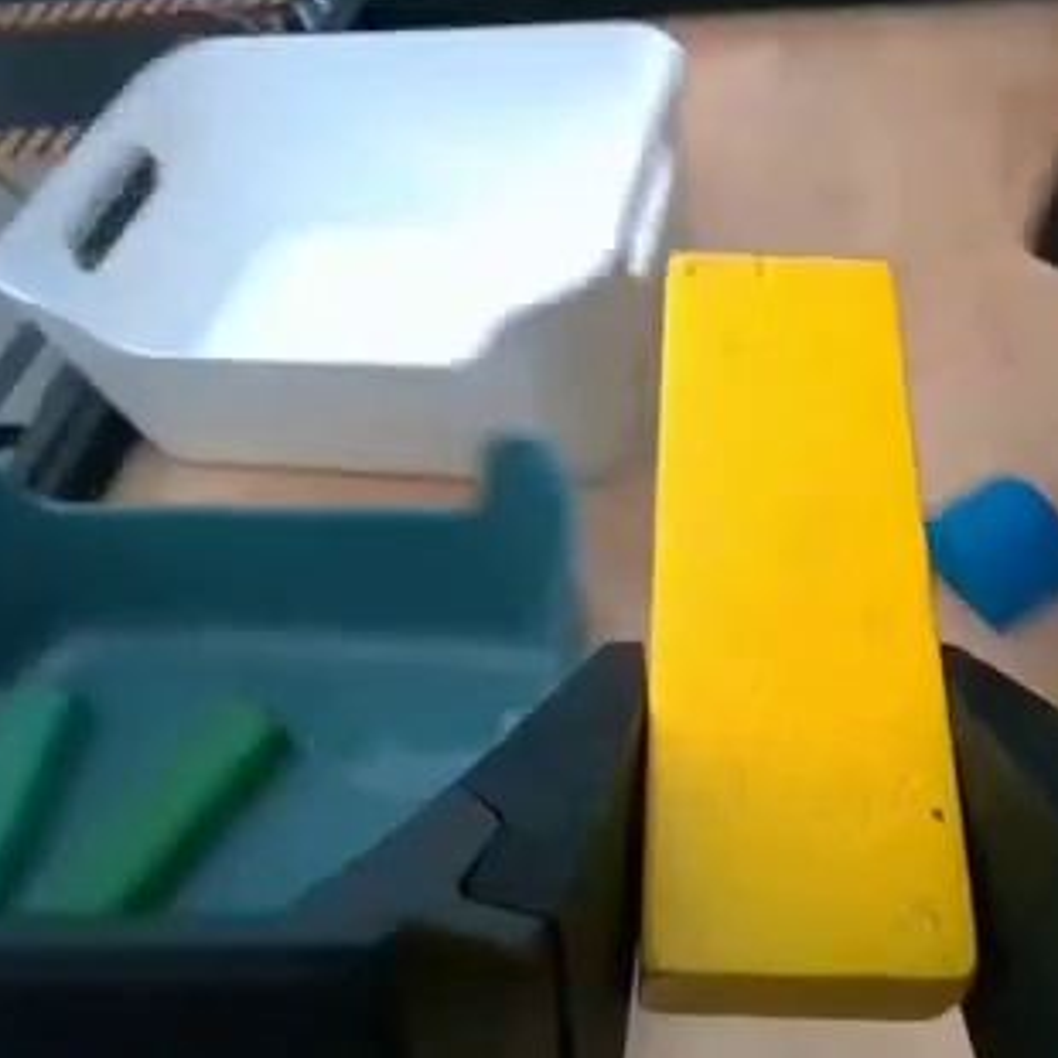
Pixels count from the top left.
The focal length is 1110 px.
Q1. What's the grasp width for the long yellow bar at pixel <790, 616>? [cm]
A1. roughly 2.4 centimeters

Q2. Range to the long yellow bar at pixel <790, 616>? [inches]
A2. roughly 3.8 inches

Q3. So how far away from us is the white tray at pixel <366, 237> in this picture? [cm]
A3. roughly 44.2 centimeters

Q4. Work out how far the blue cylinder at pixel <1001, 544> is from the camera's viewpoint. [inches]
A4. roughly 11.5 inches

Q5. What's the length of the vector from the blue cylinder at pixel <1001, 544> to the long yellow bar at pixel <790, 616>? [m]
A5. roughly 0.212 meters

